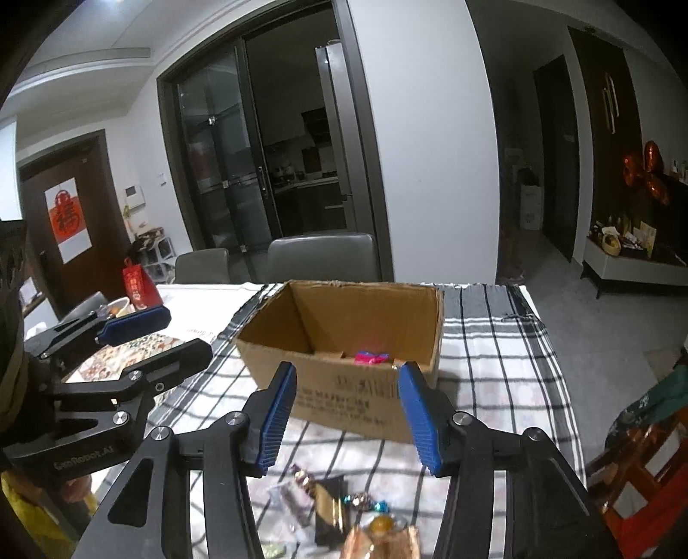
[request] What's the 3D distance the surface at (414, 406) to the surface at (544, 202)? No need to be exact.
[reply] 3.6 metres
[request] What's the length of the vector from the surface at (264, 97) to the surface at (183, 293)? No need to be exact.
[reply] 3.6 metres
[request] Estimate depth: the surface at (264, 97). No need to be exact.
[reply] 2.9 metres
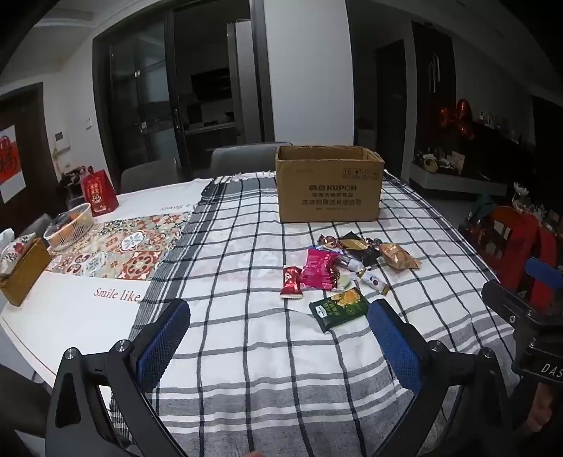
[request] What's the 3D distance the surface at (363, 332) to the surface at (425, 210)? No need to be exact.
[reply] 0.5 metres
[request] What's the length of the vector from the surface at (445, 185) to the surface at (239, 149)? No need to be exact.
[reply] 2.4 metres
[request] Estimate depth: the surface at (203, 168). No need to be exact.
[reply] 3.4 metres
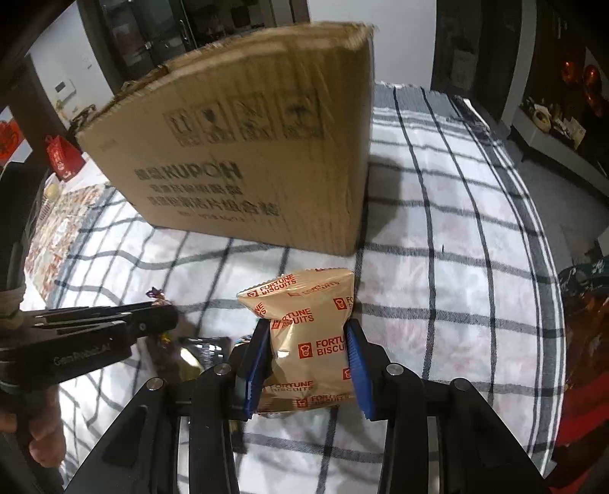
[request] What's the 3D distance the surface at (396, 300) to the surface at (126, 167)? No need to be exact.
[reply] 0.2 metres
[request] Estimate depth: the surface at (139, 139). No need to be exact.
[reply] 0.1 metres
